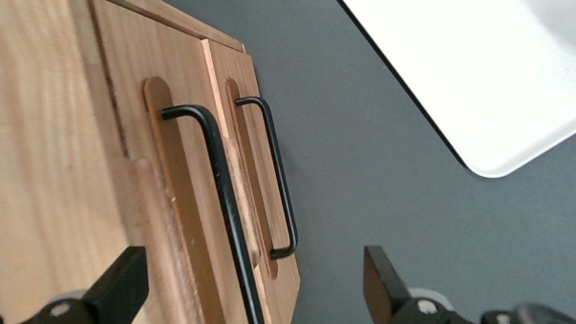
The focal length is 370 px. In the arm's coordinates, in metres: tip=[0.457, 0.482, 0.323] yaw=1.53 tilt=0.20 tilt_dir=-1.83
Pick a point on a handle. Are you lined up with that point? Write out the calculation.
Handle: pixel (205, 118)
Going straight down, the gripper lands at: (318, 144)
Offset right in the image ~ -0.045 m
Offset up in the image ~ 0.052 m
Image right, in the arm's axes = (cos(yaw), sin(yaw)) = (cos(1.53), sin(1.53)) = (0.041, 0.999)
Image up, in the arm's axes = (-sin(yaw), cos(yaw)) = (-0.999, 0.041)
Move = offset right * image right + offset up * image up = -0.045 * (0.041, 0.999) + 0.052 * (-0.999, 0.041) = (-0.054, -0.043) m
New position = tip + move = (0.457, 0.482) + (-0.054, -0.043) = (0.403, 0.439) m
Distance to move = sqrt((-0.054)**2 + (-0.043)**2) = 0.069 m
Lined up (within 0.02 m)? 0.069 >= 0.02, so no
